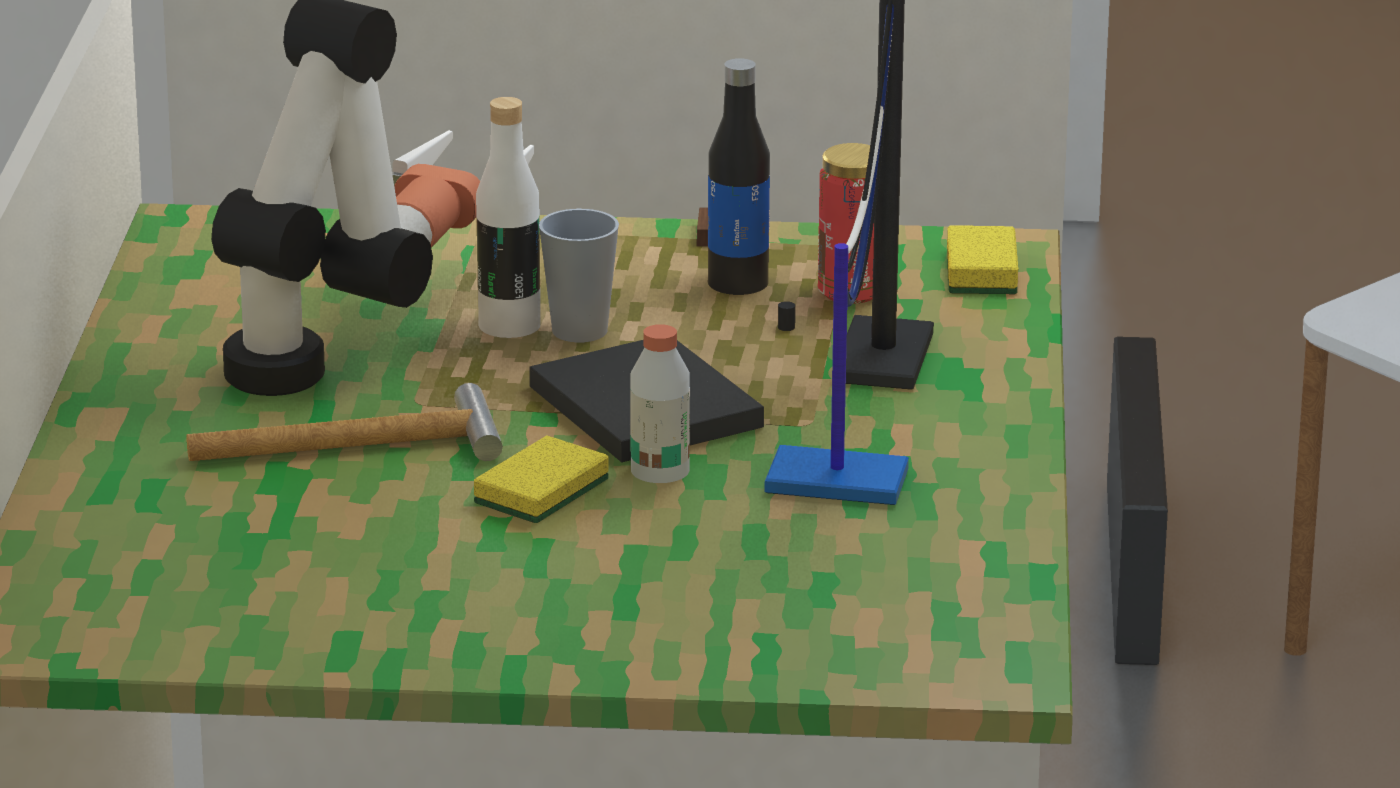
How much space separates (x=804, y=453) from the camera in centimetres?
399.4

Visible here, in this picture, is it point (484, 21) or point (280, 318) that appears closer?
point (280, 318)

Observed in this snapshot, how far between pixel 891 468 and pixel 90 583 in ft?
2.370

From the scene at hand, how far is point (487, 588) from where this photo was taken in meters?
3.792

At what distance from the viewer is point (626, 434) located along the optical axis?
4010 millimetres

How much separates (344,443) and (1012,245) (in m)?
0.752

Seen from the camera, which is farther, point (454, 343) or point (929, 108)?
point (929, 108)

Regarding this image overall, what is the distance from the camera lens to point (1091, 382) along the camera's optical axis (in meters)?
6.248

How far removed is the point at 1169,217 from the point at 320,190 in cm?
229.1

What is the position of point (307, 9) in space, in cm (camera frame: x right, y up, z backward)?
(-36.5, 35.8, -411.2)

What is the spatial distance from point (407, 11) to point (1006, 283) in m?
0.762

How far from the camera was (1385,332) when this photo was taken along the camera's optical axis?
531.6cm

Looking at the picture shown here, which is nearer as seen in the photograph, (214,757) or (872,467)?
(872,467)

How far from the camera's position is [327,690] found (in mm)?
3637

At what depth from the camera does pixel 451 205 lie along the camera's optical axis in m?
4.238

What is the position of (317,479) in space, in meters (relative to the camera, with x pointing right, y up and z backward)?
(-0.344, -0.077, -3.976)

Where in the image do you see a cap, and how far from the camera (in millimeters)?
[786,316], 4255 millimeters

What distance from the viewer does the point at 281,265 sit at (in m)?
4.066
